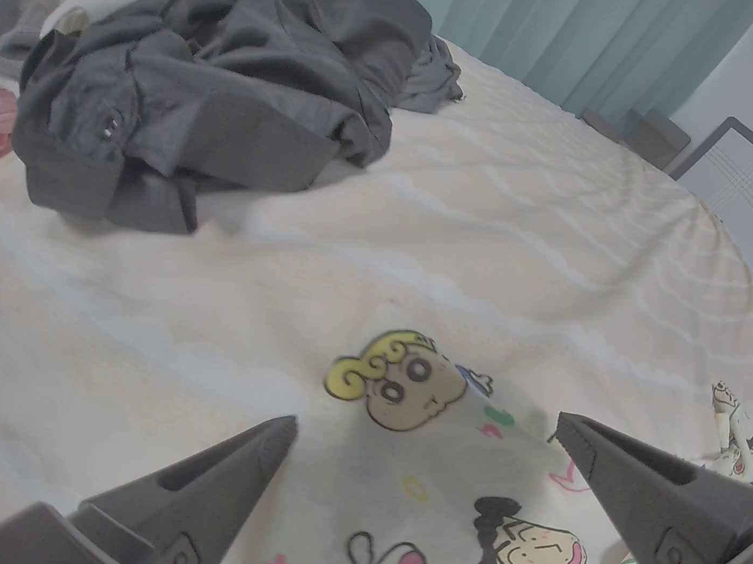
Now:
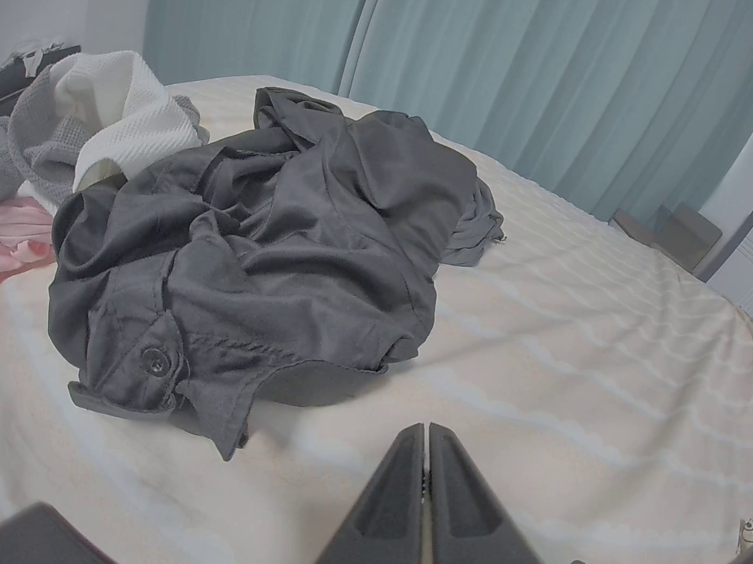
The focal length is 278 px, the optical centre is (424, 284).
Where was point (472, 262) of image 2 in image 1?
[429, 109]
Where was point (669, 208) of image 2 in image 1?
[639, 112]
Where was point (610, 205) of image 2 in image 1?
[579, 103]
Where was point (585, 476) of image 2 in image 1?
[552, 284]
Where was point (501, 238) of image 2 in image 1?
[459, 97]
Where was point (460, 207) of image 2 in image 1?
[415, 50]
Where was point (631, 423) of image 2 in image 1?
[595, 256]
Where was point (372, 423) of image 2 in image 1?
[327, 210]
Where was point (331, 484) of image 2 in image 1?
[283, 259]
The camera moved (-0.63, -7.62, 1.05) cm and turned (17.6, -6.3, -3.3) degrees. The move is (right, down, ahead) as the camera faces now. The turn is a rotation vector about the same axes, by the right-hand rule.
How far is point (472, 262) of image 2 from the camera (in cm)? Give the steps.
In image 1: (429, 109)
Lens distortion: too large to triangulate
Estimated depth ≈ 31.3 cm
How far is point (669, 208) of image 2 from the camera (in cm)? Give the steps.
In image 1: (639, 112)
Lens distortion: too large to triangulate
Estimated depth ≈ 108.0 cm
